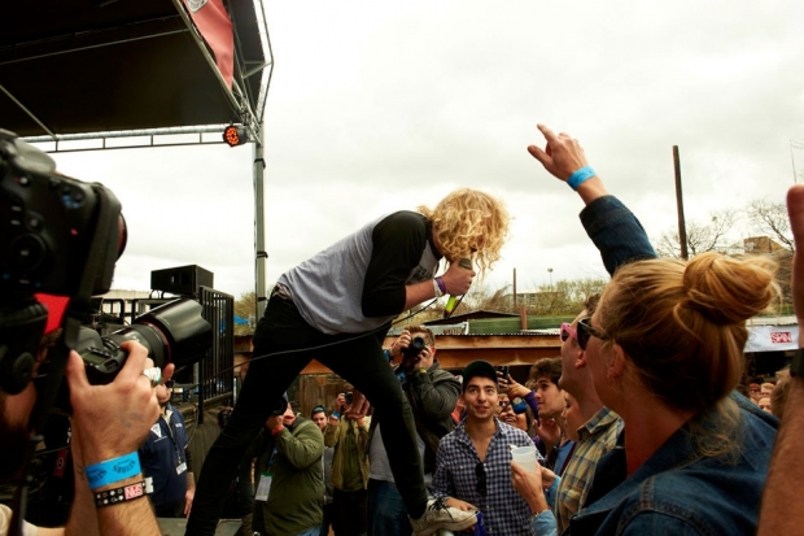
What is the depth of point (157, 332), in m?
1.63
